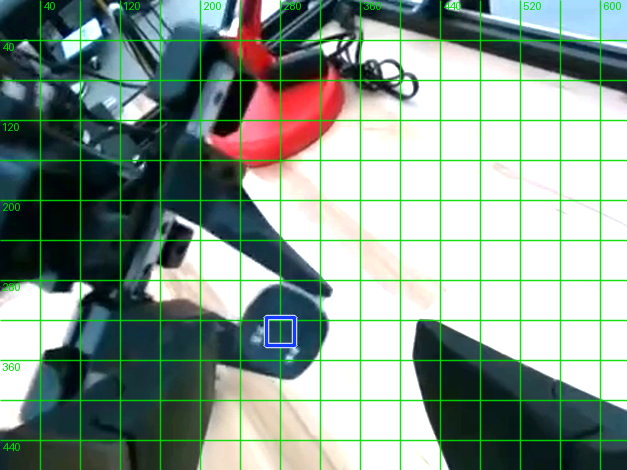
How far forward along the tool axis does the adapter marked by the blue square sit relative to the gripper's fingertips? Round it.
2 inches

